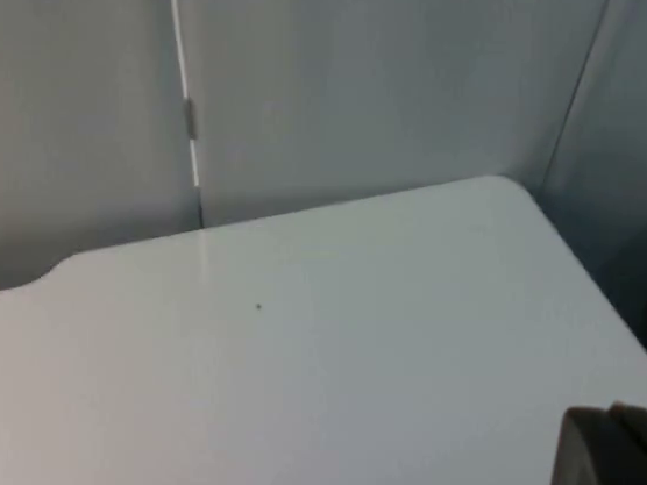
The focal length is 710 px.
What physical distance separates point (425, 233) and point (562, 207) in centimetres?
23.8

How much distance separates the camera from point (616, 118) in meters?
0.792

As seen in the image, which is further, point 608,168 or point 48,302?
point 608,168

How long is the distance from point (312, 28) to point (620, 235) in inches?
21.84

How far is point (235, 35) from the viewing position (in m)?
0.611

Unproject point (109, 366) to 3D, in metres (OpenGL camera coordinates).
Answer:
(-0.184, -0.108, -0.616)

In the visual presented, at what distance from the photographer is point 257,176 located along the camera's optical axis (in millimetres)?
732

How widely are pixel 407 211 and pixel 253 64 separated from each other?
0.780 feet

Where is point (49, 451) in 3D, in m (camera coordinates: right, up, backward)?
(-0.213, -0.164, -0.557)

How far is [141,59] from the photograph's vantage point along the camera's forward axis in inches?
23.90

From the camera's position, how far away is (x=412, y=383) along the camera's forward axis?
0.608 metres

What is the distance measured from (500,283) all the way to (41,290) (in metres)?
0.440

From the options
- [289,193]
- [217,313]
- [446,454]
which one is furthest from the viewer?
[289,193]

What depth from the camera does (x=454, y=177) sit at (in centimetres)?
80.3

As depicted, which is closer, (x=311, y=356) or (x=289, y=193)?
(x=311, y=356)

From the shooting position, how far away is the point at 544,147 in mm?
802

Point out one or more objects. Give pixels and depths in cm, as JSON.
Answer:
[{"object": "grey partition wall", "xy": [374, 71], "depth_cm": 67.3}]

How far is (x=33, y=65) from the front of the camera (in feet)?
1.931
